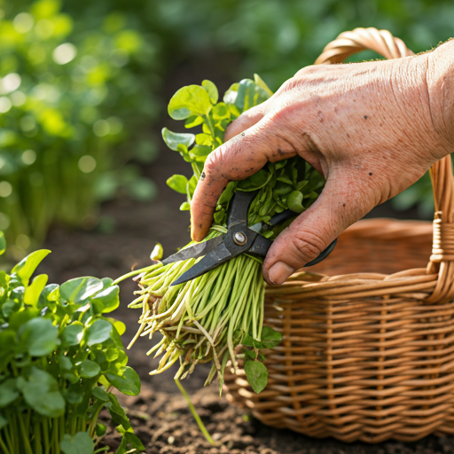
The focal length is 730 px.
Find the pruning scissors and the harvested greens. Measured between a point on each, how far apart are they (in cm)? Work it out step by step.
Pruning scissors: pixel (235, 240), depth ≈ 49.7 cm
Harvested greens: pixel (238, 279), depth ≈ 51.2 cm
Offset in the image plane ≈ 2.8 cm
Depth offset = 51.2 - 49.7 = 1.5 cm
Distance = √(offset in the image plane² + depth offset²) = √(2.8² + 1.5²) = 3.2 cm
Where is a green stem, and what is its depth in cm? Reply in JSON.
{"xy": [195, 413], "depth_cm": 55.2}
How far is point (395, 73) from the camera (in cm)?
48.2
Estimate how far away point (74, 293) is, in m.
0.455
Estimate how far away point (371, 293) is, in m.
0.517
